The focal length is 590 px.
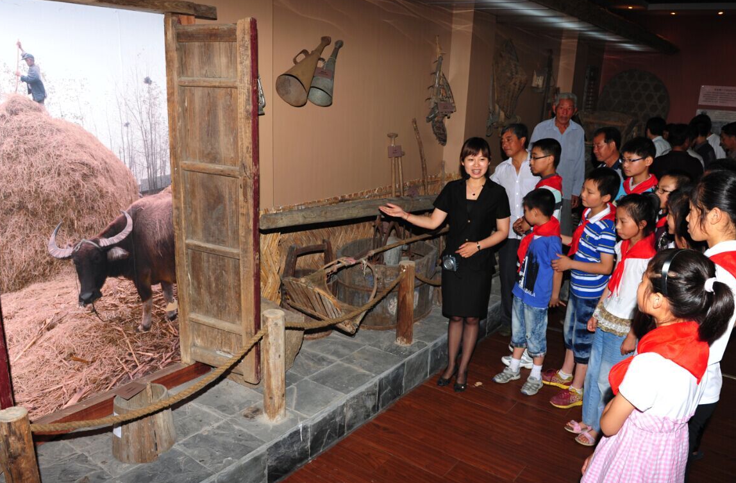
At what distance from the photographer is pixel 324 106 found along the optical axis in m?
6.36

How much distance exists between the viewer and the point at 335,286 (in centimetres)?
596

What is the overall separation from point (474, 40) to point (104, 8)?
524cm

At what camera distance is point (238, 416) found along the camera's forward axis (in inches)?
170

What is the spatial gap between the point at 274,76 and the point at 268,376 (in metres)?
2.96

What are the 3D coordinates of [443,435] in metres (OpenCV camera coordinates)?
(0.60, 1.55, 4.67)

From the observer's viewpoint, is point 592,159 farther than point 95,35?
Yes

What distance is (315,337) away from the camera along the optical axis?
18.8ft

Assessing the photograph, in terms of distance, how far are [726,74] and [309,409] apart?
1232 centimetres

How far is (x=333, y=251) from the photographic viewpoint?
6664 millimetres

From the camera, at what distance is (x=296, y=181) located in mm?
6233

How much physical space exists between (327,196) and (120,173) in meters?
2.74

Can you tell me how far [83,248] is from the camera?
4.19m

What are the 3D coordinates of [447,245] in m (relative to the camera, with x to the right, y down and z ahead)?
(0.67, 0.03, 4.93)

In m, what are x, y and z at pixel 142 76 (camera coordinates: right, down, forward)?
(-1.68, -1.23, 4.40)

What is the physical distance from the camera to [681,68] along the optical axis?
12956mm

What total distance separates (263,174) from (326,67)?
1372 mm

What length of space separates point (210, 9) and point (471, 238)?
271 centimetres

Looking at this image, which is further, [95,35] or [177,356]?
[177,356]

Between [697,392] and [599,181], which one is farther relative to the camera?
[599,181]

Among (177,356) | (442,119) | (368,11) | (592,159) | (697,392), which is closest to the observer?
(697,392)

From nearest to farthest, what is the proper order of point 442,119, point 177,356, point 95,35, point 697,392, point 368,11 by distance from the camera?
point 697,392 < point 95,35 < point 177,356 < point 368,11 < point 442,119

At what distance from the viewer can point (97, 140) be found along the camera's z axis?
4180 millimetres
